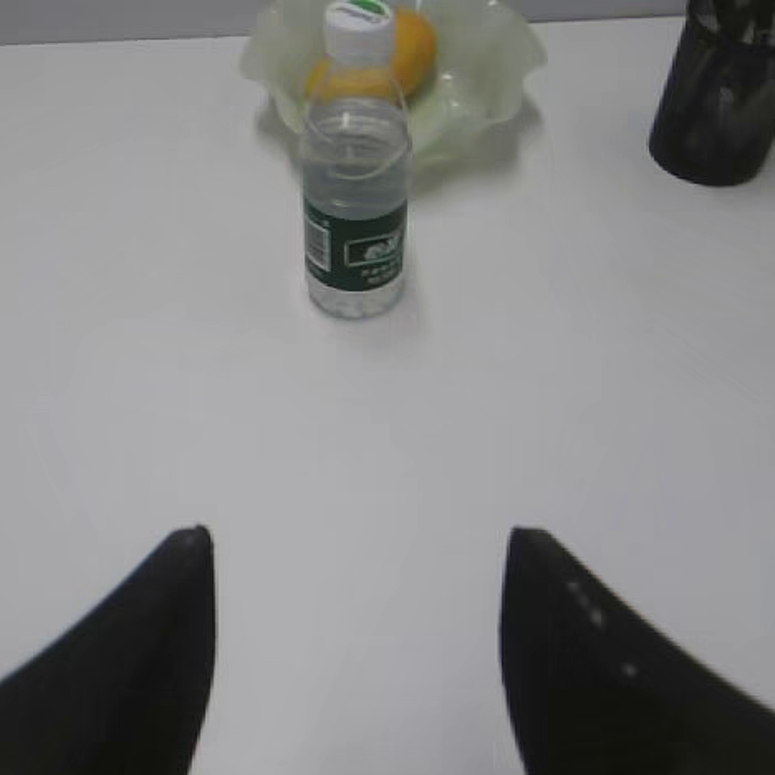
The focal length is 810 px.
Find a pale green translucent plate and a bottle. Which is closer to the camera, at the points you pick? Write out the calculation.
Pale green translucent plate: at (489, 45), depth ≈ 60.4 cm
Bottle: at (356, 133), depth ≈ 40.0 cm
Compare the depths: 40.0 < 60.4
Answer: bottle
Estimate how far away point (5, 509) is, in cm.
40.3
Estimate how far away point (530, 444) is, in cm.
42.6
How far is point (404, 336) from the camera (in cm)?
47.5
